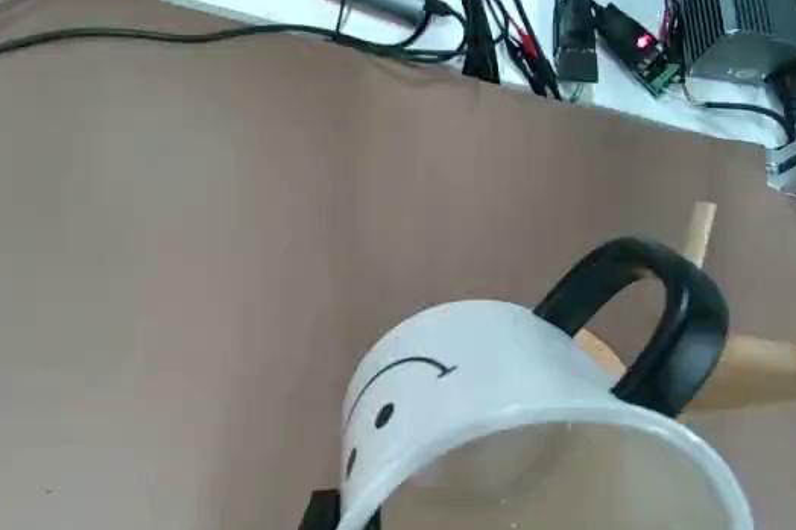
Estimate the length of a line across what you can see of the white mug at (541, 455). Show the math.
Physical size ≈ 8.4 cm
Opposite edges: (343, 449), (721, 461)
Size in the image = sqrt((721 - 343)^2 + (461 - 449)^2) = 378 px
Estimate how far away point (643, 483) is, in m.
0.158
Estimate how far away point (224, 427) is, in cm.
36.7
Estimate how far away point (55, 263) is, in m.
0.369
